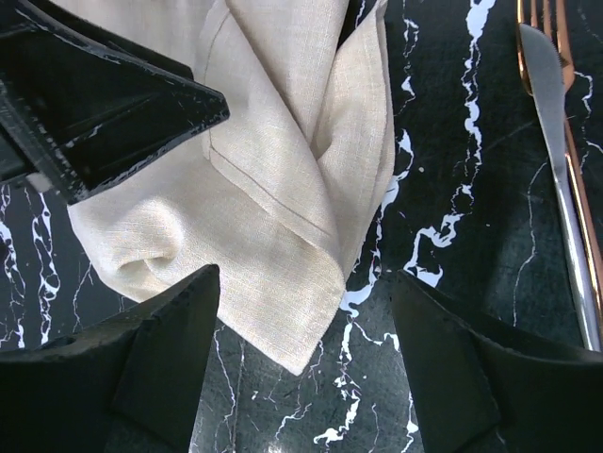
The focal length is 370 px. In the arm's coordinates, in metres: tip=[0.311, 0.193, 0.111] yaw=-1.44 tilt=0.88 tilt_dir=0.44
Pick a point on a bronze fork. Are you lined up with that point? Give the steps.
Bronze fork: pixel (585, 219)
Where the gripper would land, going straight down: (342, 260)
Gap right in the picture ≈ 0.126 m
Gap up in the picture ≈ 0.022 m
Picture right, in the arm's axes = (cos(yaw), sin(yaw)) = (cos(-1.44), sin(-1.44)) = (0.130, -0.991)
Picture up, in the arm's axes = (-sin(yaw), cos(yaw)) = (0.991, 0.130)
Move = gap right × picture right + gap up × picture up = 0.126 × (0.130, -0.991) + 0.022 × (0.991, 0.130) = (0.038, -0.122) m
Goal = tip + move = (0.311, 0.193) + (0.038, -0.122) = (0.349, 0.071) m
Distance to move = √(0.038² + (-0.122)²) = 0.128 m
Lined up (within 0.02 m)? 0.128 ≥ 0.02, so no
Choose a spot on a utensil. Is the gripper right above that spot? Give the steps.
Utensil: pixel (547, 75)
Where the gripper would land, going straight down: (342, 260)
Gap right in the picture ≈ 0.105 m
Gap up in the picture ≈ 0.096 m
Picture right, in the arm's axes = (cos(yaw), sin(yaw)) = (cos(-1.44), sin(-1.44)) = (0.130, -0.991)
Picture up, in the arm's axes = (-sin(yaw), cos(yaw)) = (0.991, 0.130)
Move = gap right × picture right + gap up × picture up = 0.105 × (0.130, -0.991) + 0.096 × (0.991, 0.130) = (0.109, -0.092) m
Goal = tip + move = (0.311, 0.193) + (0.109, -0.092) = (0.420, 0.101) m
Distance to move = √(0.109² + (-0.092)²) = 0.143 m
Lined up (within 0.02 m)? 0.143 ≥ 0.02, so no
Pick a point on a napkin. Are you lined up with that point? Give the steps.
Napkin: pixel (270, 197)
Where the gripper would land, going straight down: (342, 260)
Gap right in the picture ≈ -0.044 m
Gap up in the picture ≈ 0.036 m
Picture right, in the arm's axes = (cos(yaw), sin(yaw)) = (cos(-1.44), sin(-1.44)) = (0.130, -0.991)
Picture up, in the arm's axes = (-sin(yaw), cos(yaw)) = (0.991, 0.130)
Move = gap right × picture right + gap up × picture up = -0.044 × (0.130, -0.991) + 0.036 × (0.991, 0.130) = (0.030, 0.048) m
Goal = tip + move = (0.311, 0.193) + (0.030, 0.048) = (0.341, 0.241) m
Distance to move = √(0.030² + 0.048²) = 0.057 m
Lined up (within 0.02 m)? 0.057 ≥ 0.02, so no
